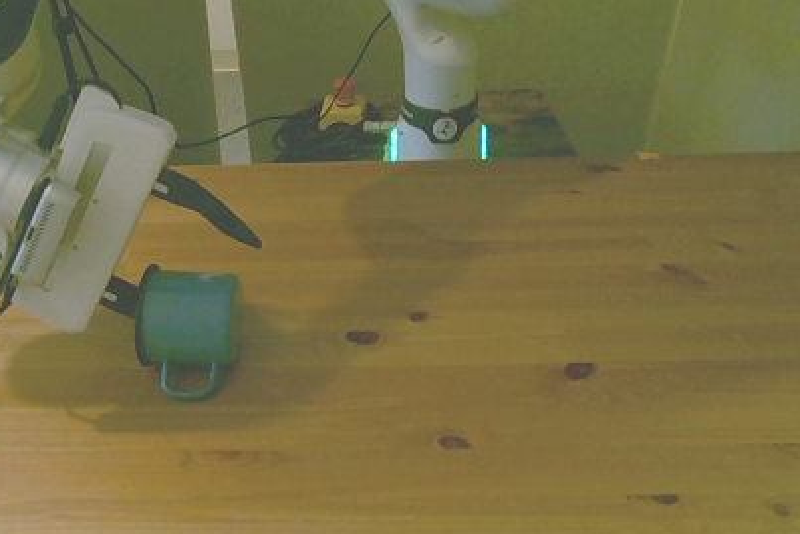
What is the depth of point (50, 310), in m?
0.648
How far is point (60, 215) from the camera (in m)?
0.621
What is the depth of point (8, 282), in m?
0.630
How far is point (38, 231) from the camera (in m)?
0.613
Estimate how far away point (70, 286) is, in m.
0.641
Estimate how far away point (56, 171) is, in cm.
60.5
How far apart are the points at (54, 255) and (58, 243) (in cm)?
1.2
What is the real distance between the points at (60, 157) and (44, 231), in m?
0.063
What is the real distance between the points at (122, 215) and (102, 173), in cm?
3.7
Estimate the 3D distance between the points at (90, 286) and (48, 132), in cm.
13.1
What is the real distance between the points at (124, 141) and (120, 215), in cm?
6.1
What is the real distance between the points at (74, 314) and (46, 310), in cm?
2.3
